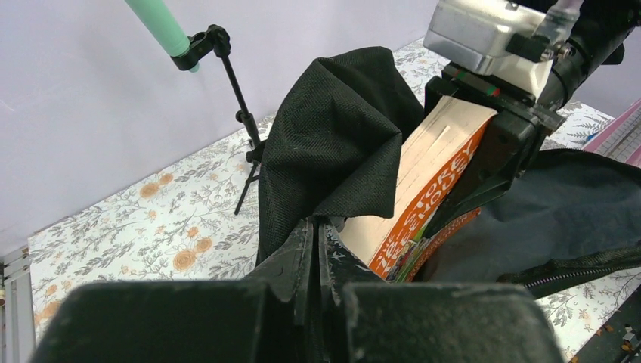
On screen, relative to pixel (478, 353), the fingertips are higher.
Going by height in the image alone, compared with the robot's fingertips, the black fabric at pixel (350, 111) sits higher.
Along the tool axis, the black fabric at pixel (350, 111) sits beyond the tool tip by 37 millimeters.
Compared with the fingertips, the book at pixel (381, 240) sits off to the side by 36 millimeters right.
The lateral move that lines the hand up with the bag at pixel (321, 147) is 2 millimeters right.
